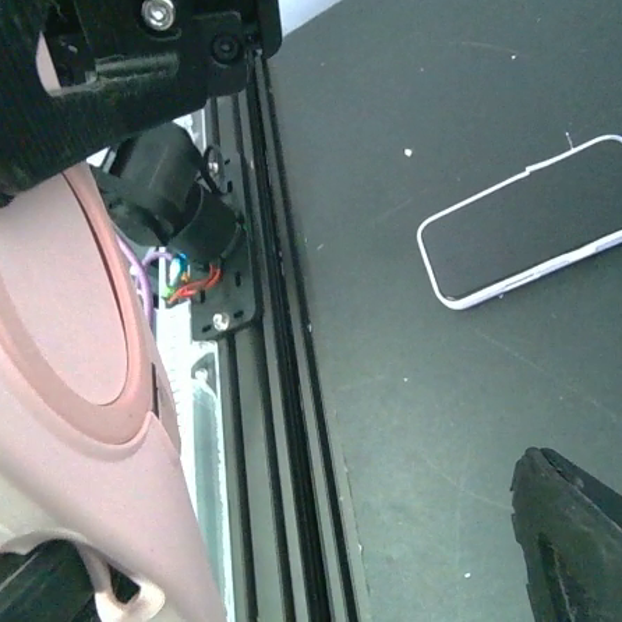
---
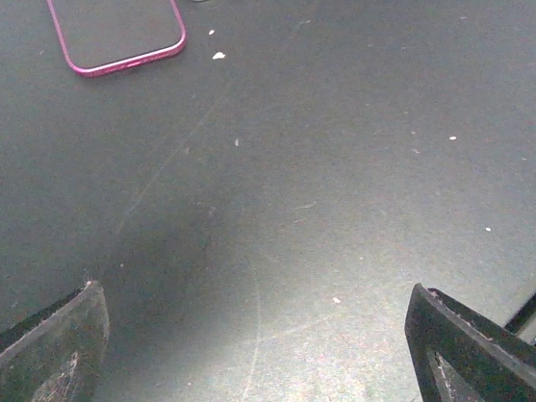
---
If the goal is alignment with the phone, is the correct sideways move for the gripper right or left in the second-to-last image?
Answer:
Right
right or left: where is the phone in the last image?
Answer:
Left
